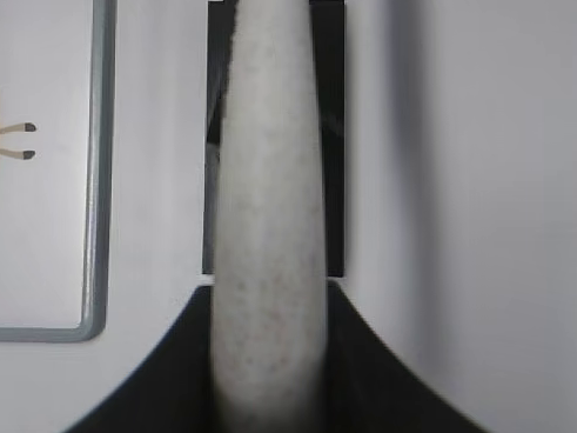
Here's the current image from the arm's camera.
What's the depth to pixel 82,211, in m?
Its depth is about 0.317 metres.
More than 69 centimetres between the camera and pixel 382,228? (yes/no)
No
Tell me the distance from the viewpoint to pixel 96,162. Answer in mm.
Maybe 318 millimetres.
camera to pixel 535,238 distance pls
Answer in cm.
Approximately 30.9 centimetres.
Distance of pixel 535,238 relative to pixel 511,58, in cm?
About 9.7 centimetres apart.
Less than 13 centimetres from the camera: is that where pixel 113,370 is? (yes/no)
No
